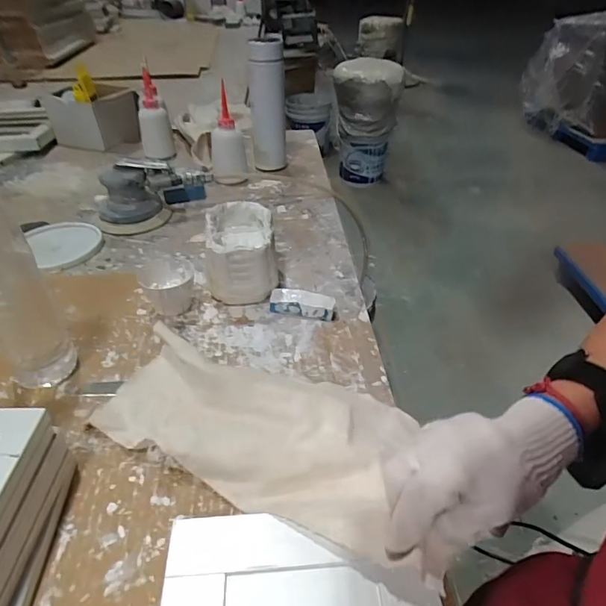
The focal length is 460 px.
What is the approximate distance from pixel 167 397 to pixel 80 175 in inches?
26.72

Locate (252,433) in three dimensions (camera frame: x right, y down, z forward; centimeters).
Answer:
(-4.3, 11.1, 38.8)

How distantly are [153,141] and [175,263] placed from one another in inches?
17.56

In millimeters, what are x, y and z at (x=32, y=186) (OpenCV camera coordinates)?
(-519, -223, 874)

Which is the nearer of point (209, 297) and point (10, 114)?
point (209, 297)

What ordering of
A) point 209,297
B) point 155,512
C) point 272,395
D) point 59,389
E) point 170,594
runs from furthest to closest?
point 209,297
point 59,389
point 272,395
point 155,512
point 170,594

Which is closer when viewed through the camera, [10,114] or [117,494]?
[117,494]

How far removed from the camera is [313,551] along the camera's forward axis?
318 mm

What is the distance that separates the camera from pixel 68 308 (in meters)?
0.553

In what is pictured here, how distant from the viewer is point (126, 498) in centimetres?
36.3

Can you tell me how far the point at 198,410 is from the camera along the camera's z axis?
424mm

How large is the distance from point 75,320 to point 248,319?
0.203 metres

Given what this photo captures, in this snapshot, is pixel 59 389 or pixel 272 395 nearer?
pixel 272 395

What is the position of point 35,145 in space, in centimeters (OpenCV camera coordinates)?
(-58.6, -34.4, 99.7)

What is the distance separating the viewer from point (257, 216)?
0.589m

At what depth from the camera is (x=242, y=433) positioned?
38.8cm

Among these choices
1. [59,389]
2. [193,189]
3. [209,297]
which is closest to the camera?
[59,389]

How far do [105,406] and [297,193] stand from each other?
525 mm

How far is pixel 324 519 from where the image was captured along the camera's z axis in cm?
32.9

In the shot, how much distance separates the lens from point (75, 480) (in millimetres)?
374

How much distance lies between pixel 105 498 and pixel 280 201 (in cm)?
56.8

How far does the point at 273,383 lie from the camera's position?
0.414 metres

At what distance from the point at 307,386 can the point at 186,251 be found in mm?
347
